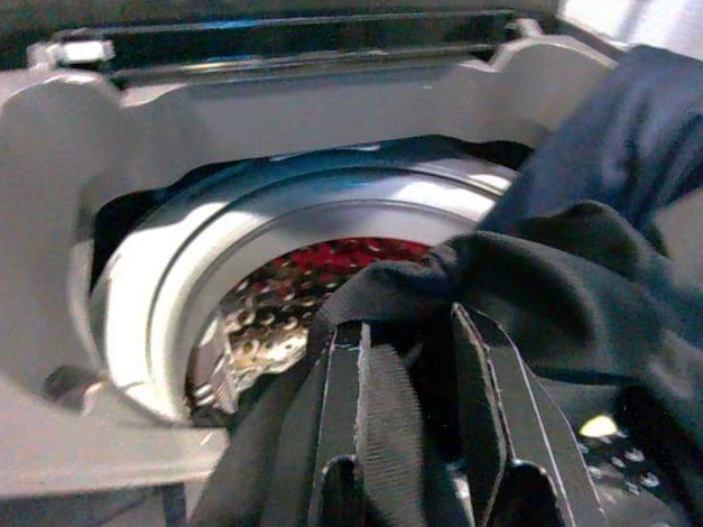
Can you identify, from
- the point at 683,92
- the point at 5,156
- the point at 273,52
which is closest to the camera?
the point at 5,156

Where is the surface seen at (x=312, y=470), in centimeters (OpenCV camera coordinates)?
(-0.6, 3.0, 6.6)

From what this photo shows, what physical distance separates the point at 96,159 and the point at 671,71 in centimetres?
39.1

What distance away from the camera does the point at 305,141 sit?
0.391m

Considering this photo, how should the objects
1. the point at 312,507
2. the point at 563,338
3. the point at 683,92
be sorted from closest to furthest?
the point at 312,507 < the point at 563,338 < the point at 683,92

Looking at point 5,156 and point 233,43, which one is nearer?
point 5,156

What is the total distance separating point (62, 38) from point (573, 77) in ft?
1.251

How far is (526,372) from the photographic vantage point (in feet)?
0.264

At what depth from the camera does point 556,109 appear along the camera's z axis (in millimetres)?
389

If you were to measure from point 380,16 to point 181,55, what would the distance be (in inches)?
5.98

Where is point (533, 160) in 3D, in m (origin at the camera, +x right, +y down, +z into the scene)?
(0.140, -0.079, 0.347)

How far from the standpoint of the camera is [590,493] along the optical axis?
0.061m

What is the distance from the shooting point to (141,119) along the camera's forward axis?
31.6 cm

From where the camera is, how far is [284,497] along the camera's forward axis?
6.4 cm

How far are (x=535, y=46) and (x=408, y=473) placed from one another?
384mm

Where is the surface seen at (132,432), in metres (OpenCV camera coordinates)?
(-0.071, 0.055, 0.146)

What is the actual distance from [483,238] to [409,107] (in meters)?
0.315

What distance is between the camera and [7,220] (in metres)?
0.221

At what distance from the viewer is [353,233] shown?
508 mm

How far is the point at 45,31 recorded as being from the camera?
29.6cm

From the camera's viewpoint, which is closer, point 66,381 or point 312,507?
point 312,507

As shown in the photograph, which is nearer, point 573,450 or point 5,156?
point 573,450

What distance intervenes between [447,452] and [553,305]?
43 millimetres
